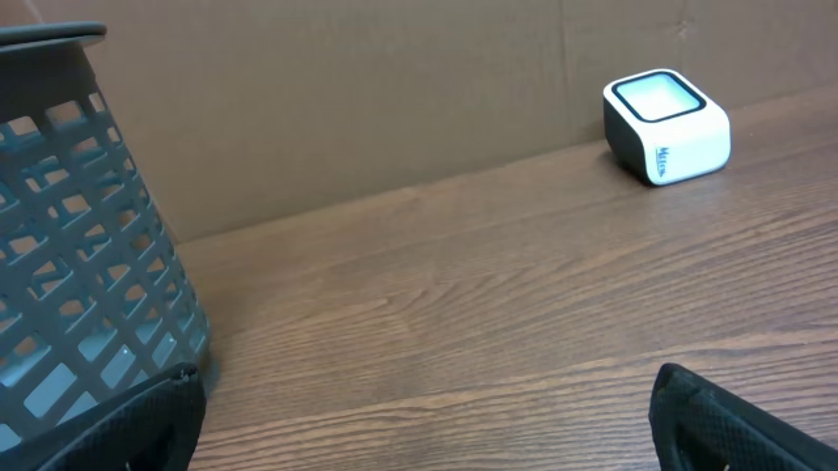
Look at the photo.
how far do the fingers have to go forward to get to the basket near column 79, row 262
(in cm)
Around 13.9 centimetres to go.
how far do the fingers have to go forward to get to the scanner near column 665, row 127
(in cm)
Around 36.7 centimetres to go.
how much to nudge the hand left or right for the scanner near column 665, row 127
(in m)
Roughly 0.249 metres right.
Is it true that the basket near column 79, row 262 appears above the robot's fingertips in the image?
Yes.
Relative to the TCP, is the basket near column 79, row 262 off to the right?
no
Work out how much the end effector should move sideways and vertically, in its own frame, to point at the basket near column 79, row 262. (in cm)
You'd move 19.7 centimetres left and 4.7 centimetres down.
